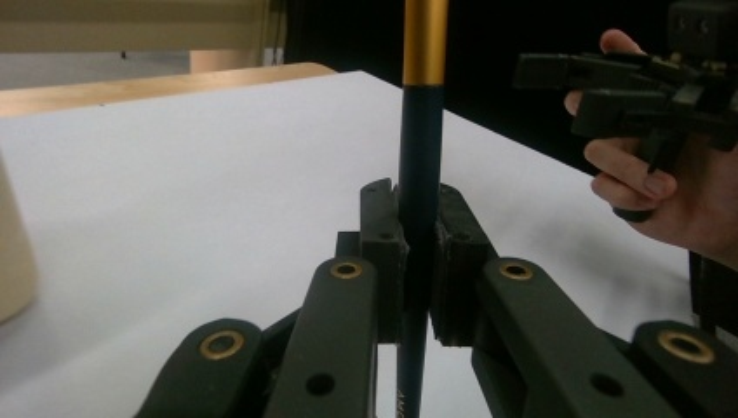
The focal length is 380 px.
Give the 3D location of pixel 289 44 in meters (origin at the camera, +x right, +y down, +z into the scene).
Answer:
(-0.316, -0.655, 1.497)

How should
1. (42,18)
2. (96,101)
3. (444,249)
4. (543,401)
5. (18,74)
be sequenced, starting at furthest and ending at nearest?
(18,74)
(42,18)
(96,101)
(444,249)
(543,401)

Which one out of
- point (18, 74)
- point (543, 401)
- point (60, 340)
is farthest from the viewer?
point (18, 74)

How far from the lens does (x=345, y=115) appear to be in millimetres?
460

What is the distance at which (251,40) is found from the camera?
1.763 m

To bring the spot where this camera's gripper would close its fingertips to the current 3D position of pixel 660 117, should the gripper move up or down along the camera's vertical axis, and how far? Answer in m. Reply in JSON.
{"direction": "up", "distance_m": 0.053}

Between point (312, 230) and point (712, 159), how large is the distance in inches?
10.74

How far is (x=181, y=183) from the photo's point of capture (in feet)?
0.926

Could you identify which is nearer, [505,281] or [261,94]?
[505,281]

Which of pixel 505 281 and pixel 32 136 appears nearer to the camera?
pixel 505 281

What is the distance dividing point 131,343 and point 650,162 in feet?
1.072

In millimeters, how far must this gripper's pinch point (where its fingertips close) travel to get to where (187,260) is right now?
167

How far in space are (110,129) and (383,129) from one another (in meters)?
0.273

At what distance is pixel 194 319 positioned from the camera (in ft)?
0.640

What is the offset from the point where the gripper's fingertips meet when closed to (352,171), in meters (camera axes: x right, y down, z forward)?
(-0.026, -0.037, 0.246)

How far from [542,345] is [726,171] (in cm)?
28.2

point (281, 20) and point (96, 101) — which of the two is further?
point (281, 20)

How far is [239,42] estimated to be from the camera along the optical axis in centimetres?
172.7

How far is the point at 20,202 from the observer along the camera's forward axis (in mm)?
230

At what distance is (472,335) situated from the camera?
0.085 m

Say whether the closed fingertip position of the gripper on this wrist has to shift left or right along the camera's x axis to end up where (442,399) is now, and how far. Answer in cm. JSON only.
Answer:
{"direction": "right", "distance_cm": 2.8}

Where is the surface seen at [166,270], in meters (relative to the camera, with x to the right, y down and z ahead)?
(-0.116, 0.035, 0.215)

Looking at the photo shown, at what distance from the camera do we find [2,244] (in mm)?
151

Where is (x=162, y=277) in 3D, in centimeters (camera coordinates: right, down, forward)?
(-11.6, 3.8, 21.1)

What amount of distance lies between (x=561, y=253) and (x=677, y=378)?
0.997ft

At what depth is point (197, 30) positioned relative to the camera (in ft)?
5.130
